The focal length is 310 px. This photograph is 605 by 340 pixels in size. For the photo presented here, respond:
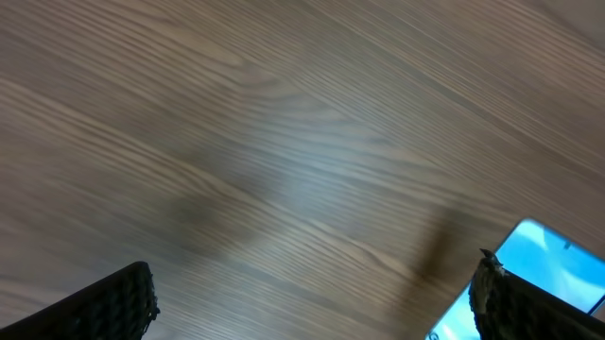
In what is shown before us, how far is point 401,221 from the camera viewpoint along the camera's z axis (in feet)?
1.177

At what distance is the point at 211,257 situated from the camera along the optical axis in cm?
31.7

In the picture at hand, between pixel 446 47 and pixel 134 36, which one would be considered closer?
pixel 134 36

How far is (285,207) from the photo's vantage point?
33.2 cm

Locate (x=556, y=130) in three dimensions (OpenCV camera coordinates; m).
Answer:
(0.335, -0.053, 0.402)

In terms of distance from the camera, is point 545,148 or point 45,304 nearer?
point 45,304

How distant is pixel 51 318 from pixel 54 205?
29.1cm

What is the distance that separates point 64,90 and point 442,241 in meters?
0.436

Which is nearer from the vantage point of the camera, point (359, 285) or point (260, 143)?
point (260, 143)

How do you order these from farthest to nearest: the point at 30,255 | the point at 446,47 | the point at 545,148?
the point at 545,148, the point at 446,47, the point at 30,255

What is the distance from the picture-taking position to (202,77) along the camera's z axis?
12.37 inches

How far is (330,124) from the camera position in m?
0.341

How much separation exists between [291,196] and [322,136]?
0.075m

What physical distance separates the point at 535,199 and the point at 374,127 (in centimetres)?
24.2

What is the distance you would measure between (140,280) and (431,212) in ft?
1.125

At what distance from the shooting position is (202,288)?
12.42 inches

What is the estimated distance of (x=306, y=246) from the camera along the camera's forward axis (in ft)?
1.104

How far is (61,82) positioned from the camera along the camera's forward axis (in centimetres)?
28.9

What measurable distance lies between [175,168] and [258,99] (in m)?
0.111

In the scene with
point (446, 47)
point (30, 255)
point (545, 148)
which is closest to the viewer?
point (30, 255)

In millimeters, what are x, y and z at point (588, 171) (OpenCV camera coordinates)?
(388, 1, 413)

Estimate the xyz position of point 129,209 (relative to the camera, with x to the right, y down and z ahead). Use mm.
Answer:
(-171, 38, 302)

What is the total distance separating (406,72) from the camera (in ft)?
1.178
